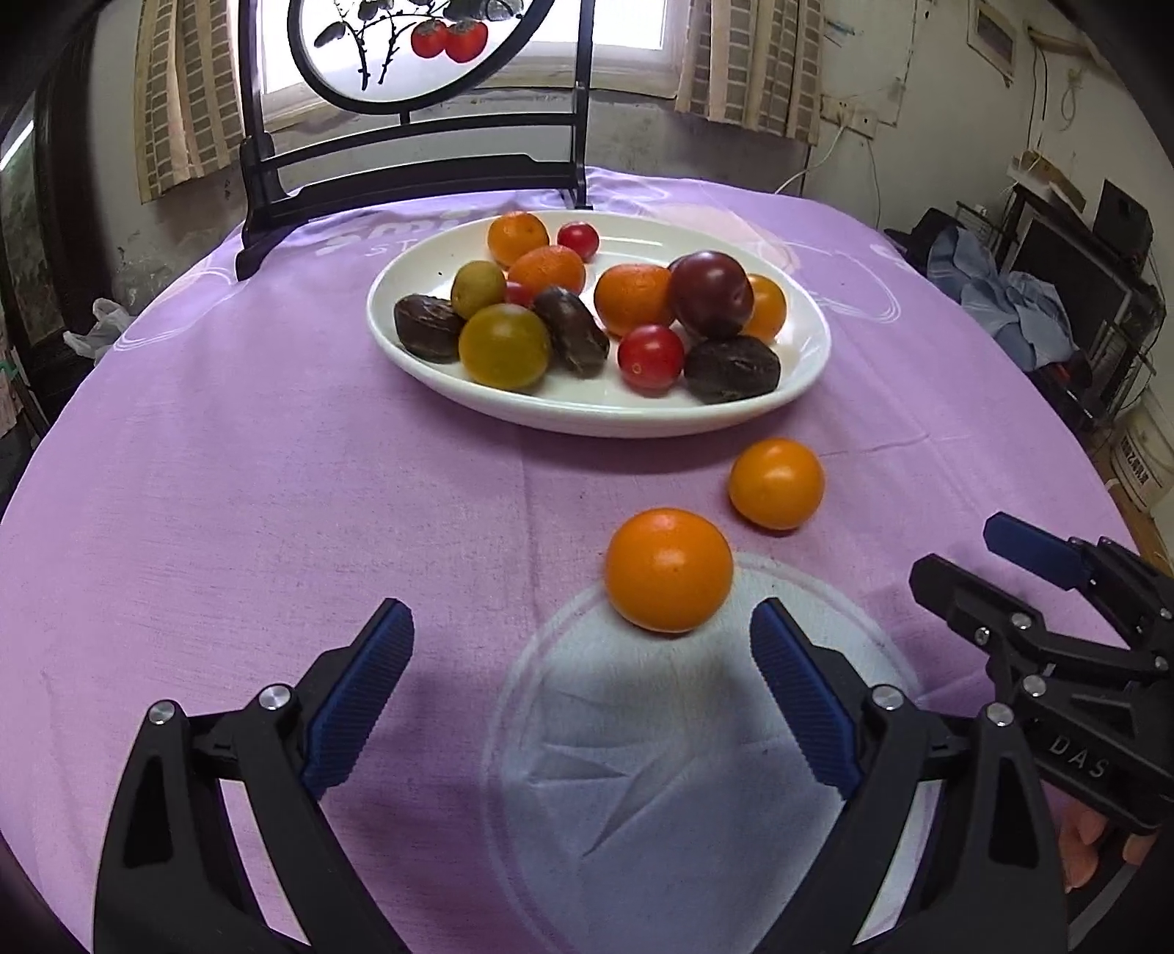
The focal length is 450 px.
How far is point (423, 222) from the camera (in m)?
0.36
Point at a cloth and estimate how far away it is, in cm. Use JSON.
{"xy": [564, 780], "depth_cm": 10.7}
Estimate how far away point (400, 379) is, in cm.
21.1
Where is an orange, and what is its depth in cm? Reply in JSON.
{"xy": [666, 564], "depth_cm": 12.2}
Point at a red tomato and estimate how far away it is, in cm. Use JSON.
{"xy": [650, 356], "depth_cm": 18.5}
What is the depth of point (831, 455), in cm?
19.5
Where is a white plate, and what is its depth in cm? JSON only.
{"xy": [642, 240], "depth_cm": 30.7}
